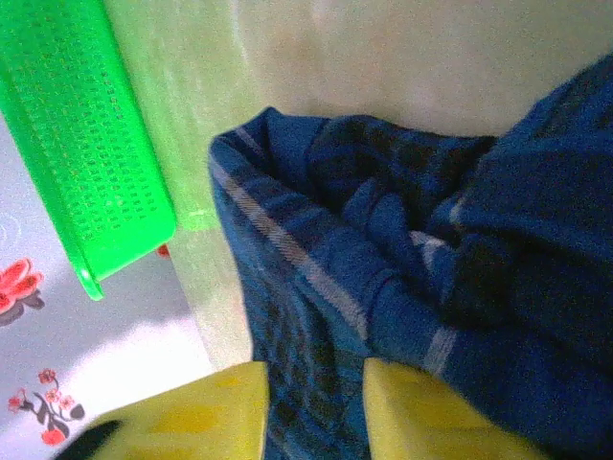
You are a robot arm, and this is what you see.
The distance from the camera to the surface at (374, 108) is 10.1 cm.
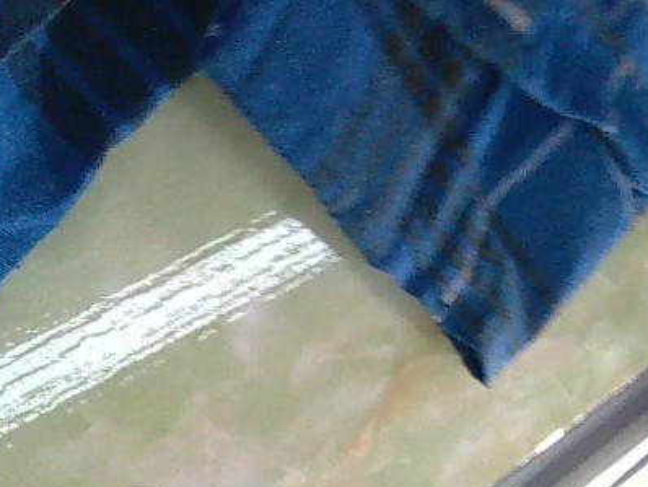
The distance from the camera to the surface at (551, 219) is 18.3 cm.
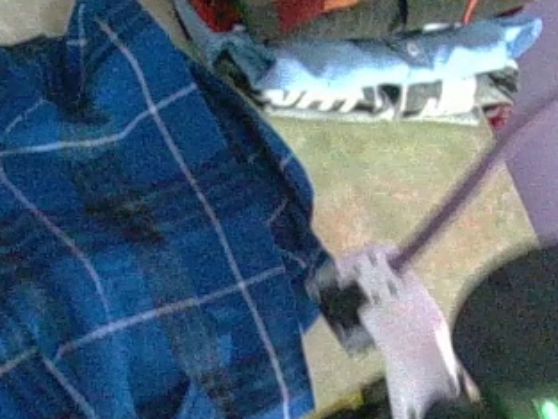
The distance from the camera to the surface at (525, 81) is 84.8 cm.
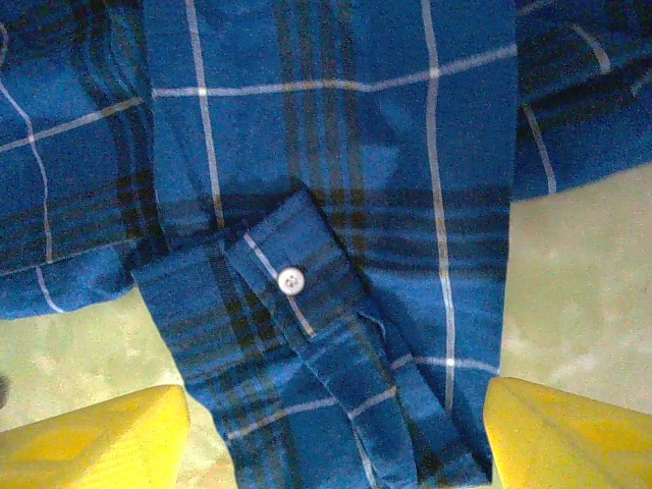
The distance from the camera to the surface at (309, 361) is 18.4 cm.
